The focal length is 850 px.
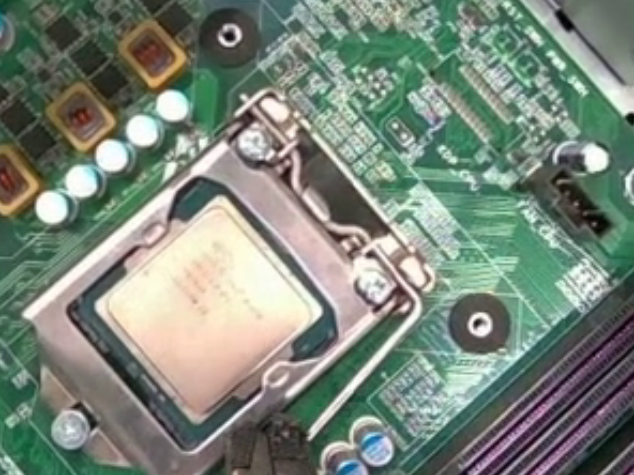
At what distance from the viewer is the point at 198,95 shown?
0.164 meters

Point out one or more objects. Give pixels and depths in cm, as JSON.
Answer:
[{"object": "metal-framed socket", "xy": [110, 407], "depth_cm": 16.1}, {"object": "cpu", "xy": [213, 302], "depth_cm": 16.1}, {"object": "green circuit board", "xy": [429, 75], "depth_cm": 17.2}]

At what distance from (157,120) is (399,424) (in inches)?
2.99

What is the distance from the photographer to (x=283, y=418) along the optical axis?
16.6cm

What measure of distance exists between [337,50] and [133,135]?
0.045 meters

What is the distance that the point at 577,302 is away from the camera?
0.178 m

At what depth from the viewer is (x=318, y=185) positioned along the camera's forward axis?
6.56 inches

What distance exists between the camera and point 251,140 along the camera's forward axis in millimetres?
165

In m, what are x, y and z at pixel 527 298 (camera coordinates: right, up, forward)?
(0.041, -0.012, 0.176)

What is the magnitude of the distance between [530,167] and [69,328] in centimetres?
9.6

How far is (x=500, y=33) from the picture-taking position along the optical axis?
0.174m

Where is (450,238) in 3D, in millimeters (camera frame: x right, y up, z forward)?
(26, 0, 174)

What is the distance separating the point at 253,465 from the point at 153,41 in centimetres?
7.8

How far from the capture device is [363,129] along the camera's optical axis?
17.0 centimetres

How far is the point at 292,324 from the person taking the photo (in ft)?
0.538
